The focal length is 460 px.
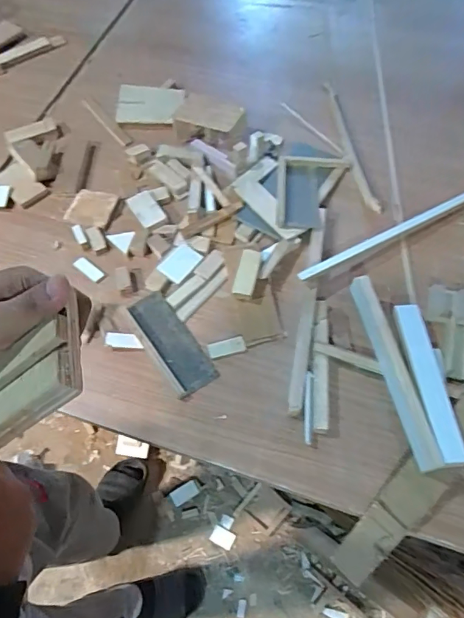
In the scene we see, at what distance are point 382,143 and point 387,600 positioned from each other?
1.05 m

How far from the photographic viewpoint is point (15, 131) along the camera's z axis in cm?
92.4

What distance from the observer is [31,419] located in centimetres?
28.1

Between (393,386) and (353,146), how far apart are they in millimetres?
500

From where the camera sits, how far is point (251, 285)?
2.307 feet

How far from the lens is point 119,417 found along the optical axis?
0.64 meters

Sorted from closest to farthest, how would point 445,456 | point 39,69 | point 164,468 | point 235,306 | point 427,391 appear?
point 445,456 → point 427,391 → point 235,306 → point 39,69 → point 164,468

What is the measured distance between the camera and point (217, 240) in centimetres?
78.0

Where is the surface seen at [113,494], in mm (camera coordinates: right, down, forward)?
(-318, 500, 1207)

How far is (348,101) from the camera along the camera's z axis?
38.42 inches

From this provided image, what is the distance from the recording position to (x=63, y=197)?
848 millimetres

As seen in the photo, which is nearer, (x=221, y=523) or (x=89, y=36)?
(x=89, y=36)

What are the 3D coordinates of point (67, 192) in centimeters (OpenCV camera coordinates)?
(-29.7, -20.9, 85.9)

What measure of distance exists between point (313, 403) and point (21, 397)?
43.0 centimetres

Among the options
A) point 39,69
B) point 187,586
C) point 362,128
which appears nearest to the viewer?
point 362,128

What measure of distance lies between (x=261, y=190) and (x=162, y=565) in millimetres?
991

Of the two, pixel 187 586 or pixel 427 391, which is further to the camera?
pixel 187 586

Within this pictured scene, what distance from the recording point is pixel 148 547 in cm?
121.6

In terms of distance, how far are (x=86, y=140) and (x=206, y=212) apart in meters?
0.32

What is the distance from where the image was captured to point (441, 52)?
3.617ft

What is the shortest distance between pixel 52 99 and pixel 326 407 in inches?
33.28

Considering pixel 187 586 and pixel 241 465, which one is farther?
pixel 187 586

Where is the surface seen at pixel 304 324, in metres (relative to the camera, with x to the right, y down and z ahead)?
(0.107, 0.025, 0.685)
